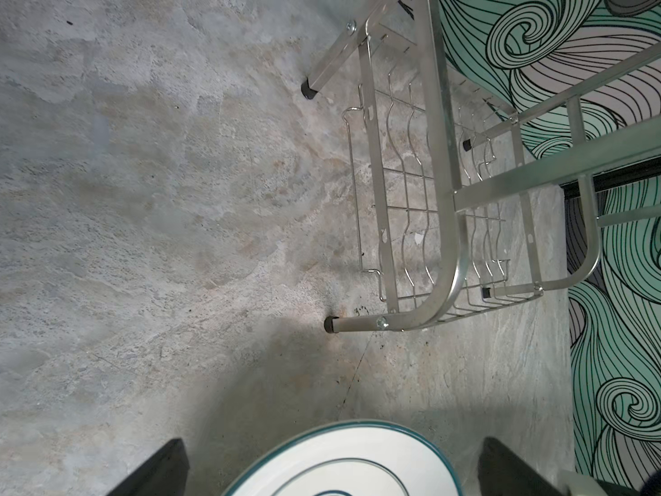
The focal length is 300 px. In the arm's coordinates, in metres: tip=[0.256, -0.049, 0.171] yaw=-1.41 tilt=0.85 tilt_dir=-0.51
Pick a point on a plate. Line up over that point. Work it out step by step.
Plate: at (328, 486)
Where the gripper would land: (203, 383)
Error right in the image ≈ 0.068 m
Error up in the image ≈ -0.062 m
Image right, in the arm's axes = (cos(yaw), sin(yaw)) = (cos(-1.41), sin(-1.41)) = (0.160, -0.987)
Image up, in the arm's axes = (-sin(yaw), cos(yaw)) = (0.987, 0.160)
Move = error right × image right + error up × image up = 0.068 × (0.160, -0.987) + (-0.062) × (0.987, 0.160) = (-0.050, -0.077) m
Target = tip + move = (0.256, -0.049) + (-0.050, -0.077) = (0.206, -0.126) m
Distance to move = √((-0.050)² + (-0.077)²) = 0.092 m
Lined up to begin with (within 0.02 m)? 0.092 ≥ 0.02, so no
